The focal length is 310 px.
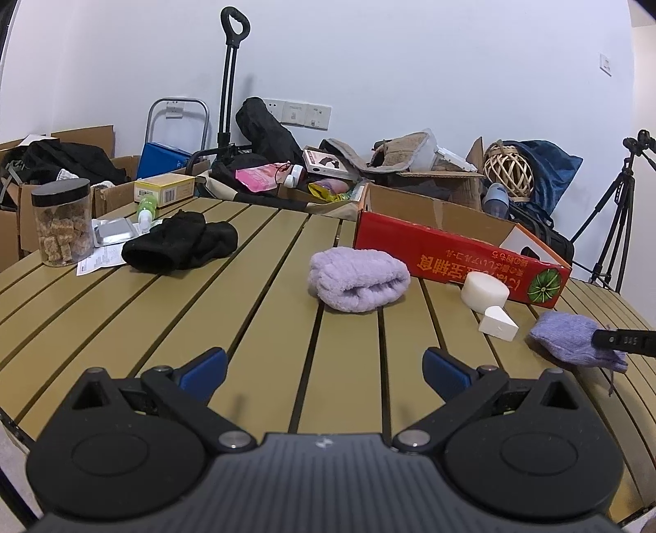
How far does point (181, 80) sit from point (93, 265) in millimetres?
1071

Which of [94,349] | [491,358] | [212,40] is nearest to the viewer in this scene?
[94,349]

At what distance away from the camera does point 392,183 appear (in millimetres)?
685

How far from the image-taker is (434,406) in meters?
0.201

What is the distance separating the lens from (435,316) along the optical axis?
0.316 meters

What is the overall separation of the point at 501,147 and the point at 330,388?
103.6 centimetres

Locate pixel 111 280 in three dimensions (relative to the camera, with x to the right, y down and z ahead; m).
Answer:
(-0.230, 0.007, 0.271)

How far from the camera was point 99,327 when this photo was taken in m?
0.209

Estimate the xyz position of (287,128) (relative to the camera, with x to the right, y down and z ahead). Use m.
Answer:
(-0.141, -0.535, 1.031)

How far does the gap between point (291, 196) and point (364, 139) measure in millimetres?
535

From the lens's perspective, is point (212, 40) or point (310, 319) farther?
point (212, 40)

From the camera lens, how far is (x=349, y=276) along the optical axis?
0.922 ft

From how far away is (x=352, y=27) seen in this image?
2.764 ft

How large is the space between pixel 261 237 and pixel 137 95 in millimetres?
1164

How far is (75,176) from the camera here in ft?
1.918

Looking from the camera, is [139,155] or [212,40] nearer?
[212,40]

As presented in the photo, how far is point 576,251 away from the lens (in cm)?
107.0

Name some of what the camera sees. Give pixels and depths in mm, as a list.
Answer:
- slatted table (122, 303): 243 mm
- white wall (410, 61): 881 mm
